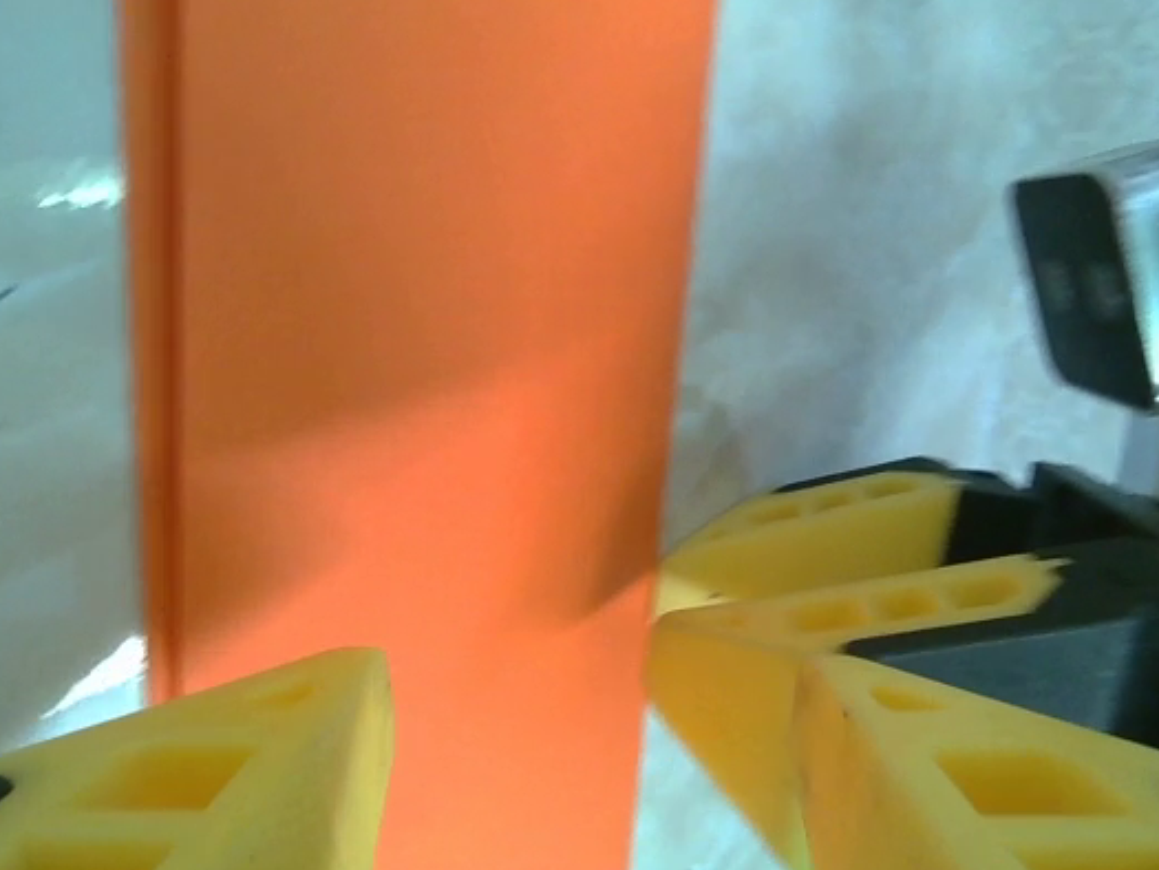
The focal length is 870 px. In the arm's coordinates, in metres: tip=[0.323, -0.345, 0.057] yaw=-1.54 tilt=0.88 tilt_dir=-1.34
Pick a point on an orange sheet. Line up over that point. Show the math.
Orange sheet: at (418, 76)
Where the gripper would land: (366, 565)
Error right in the image: about 0.013 m
Error up in the image: about 0.065 m
Image right, in the arm's axes = (cos(yaw), sin(yaw)) = (cos(-1.54), sin(-1.54)) = (0.031, -1.000)
Image up, in the arm's axes = (-sin(yaw), cos(yaw)) = (1.000, 0.031)
Move = error right * image right + error up * image up = 0.013 * (0.031, -1.000) + 0.065 * (1.000, 0.031) = (0.065, -0.011) m
Goal = tip + move = (0.323, -0.345) + (0.065, -0.011) = (0.388, -0.356) m
Distance to move = sqrt(0.065^2 + (-0.011)^2) = 0.066 m
Lined up to begin with (within 0.02 m)? 0.066 >= 0.02, so no
